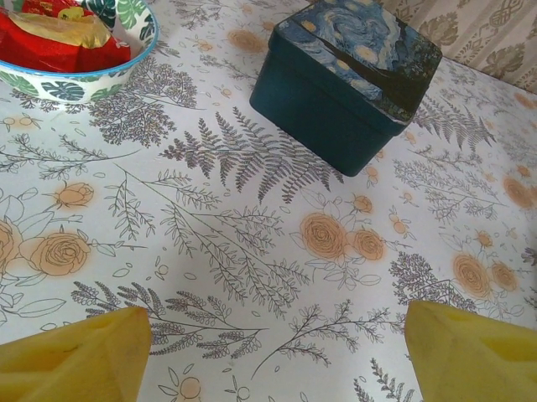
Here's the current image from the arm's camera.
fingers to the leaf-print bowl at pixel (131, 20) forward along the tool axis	213 mm
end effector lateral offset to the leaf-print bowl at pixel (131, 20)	Left by 110 mm
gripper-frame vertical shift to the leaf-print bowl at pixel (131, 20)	Up by 89 mm
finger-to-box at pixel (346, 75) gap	210 mm
